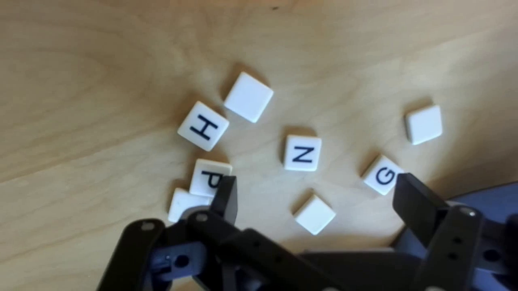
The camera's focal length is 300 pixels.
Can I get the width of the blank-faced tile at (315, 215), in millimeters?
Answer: 19 mm.
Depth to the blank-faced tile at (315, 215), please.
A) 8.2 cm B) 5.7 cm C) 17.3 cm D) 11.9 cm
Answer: C)
